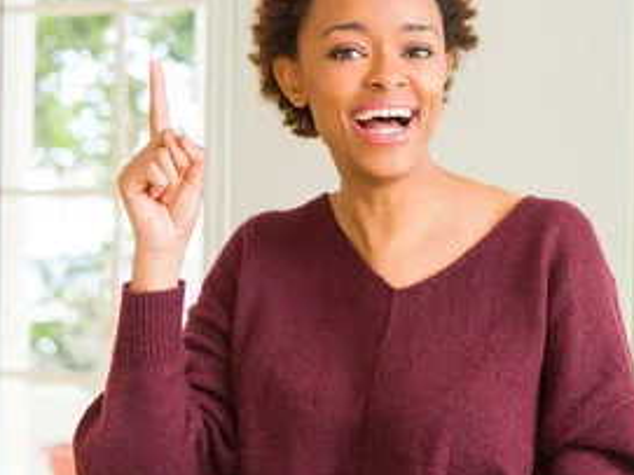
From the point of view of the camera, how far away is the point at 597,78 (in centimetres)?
237

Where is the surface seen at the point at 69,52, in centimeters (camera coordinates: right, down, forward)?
(-125, -93, 833)

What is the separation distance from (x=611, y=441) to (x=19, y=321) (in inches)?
101

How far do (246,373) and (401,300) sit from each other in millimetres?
160

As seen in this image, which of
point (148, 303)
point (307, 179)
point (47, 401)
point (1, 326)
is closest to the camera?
point (148, 303)

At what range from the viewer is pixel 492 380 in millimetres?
1395

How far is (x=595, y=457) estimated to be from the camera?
1364 millimetres

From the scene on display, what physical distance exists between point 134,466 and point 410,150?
1.21 ft

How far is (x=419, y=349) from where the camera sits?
142 centimetres

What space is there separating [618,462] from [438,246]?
0.26 m

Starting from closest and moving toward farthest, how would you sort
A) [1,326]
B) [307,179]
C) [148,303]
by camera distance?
[148,303]
[307,179]
[1,326]

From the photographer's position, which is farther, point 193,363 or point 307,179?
point 307,179

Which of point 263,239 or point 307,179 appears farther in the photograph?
point 307,179

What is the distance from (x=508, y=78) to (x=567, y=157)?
148 millimetres

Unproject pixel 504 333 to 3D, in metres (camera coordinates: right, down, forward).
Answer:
(0.16, 0.08, 1.41)

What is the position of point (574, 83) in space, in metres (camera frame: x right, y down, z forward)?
(0.37, -0.22, 2.38)

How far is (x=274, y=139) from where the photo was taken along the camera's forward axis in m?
2.60

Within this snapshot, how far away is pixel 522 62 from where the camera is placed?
2.42 meters

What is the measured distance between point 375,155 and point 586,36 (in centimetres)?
101

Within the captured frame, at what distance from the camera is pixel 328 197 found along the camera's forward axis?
160cm

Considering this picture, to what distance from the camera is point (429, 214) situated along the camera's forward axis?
1497 millimetres

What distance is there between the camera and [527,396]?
4.59 ft

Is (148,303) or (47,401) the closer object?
(148,303)
